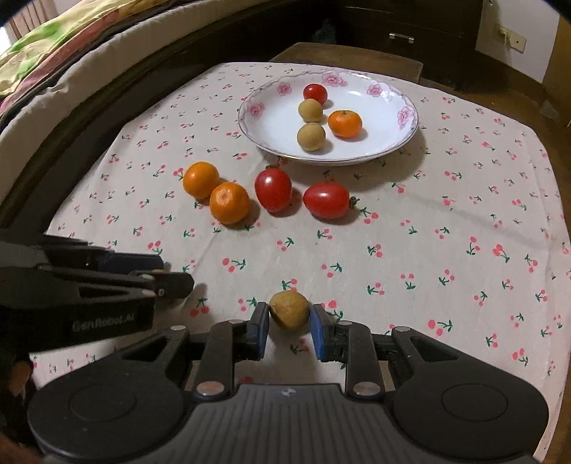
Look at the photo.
Say the depth of the surface at 185,122. In meters, please.
Estimated at 0.315 m.
Between the surface at 273,181 and the surface at 476,317, what's the distance? In meters, please.
About 0.191 m, straight-line.
Which one is deeper in the image, the surface at 419,58 or the surface at 291,225?
The surface at 419,58 is further.
Would you say the surface at 241,192 sits under 0.1 m away from the camera?
nope
Is the surface at 173,295 in front of the surface at 273,181, as seen from the camera?
yep
From the camera, how far is the surface at 476,317? In meters, please.
0.157 m.
In three-dimensional space, how far apart are the surface at 291,225 and the surface at 185,122? In meters, please.
It's about 0.231 m.
